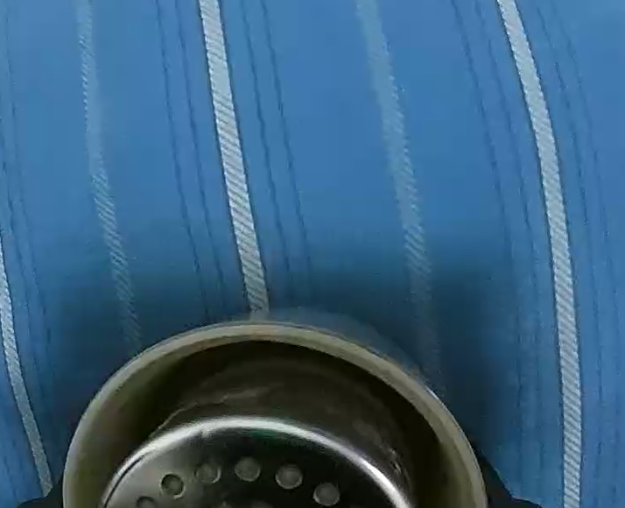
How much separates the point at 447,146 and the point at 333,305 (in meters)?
0.036

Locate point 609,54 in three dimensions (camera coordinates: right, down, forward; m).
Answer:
(0.061, -0.042, 0.094)

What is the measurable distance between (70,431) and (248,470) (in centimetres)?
5.9

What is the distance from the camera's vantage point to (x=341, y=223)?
0.098 meters

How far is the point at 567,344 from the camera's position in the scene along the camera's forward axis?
9.5 cm

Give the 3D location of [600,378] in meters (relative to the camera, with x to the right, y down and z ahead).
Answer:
(0.057, 0.023, 0.093)

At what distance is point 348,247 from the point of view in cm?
9.8

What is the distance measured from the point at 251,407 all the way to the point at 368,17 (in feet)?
0.246

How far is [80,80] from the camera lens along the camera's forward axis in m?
0.103

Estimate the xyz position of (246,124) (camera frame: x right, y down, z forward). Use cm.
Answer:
(-1.2, -2.5, 10.0)

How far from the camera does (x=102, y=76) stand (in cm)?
10.2

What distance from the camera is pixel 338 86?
98 mm

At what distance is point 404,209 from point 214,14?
0.054 m

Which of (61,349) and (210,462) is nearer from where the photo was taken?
(210,462)

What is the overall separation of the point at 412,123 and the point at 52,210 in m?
0.074

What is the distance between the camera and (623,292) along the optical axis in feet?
0.306

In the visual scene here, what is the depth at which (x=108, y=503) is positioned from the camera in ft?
0.222

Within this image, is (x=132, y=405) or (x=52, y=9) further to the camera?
(x=52, y=9)

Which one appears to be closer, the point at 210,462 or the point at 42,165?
the point at 210,462

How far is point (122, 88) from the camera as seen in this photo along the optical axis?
102 millimetres

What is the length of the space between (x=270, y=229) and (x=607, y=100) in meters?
0.072
